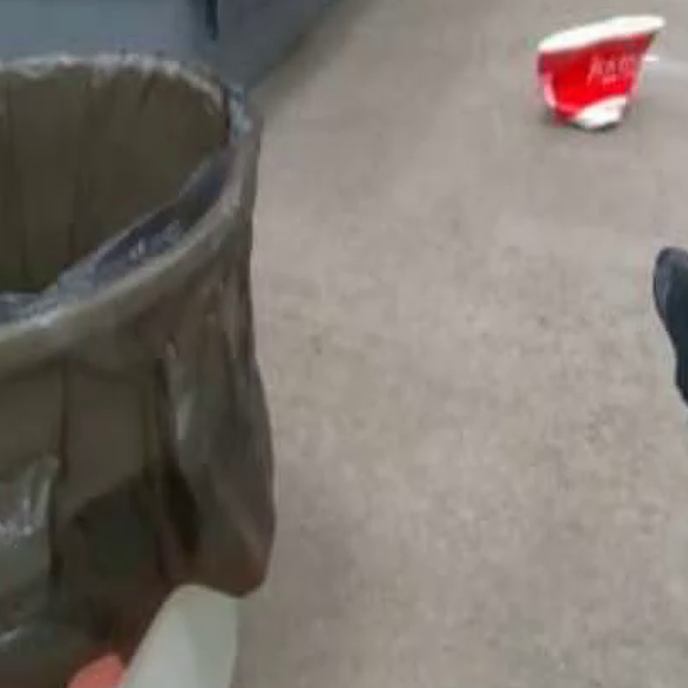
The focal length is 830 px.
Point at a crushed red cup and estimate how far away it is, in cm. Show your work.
Position in the image: (589, 66)
Opposite edges: (538, 72), (639, 72)
Span in the image = 639 - 538 = 101 px
Real span ~ 11.9 cm
Distance = focal length * real span / span in the image = 830 * 11.9 / 101 = 97.8 cm
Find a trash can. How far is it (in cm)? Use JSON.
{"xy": [98, 472], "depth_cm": 32.8}
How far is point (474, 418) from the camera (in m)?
0.623
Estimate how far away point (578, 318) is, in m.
0.699
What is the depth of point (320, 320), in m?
0.737
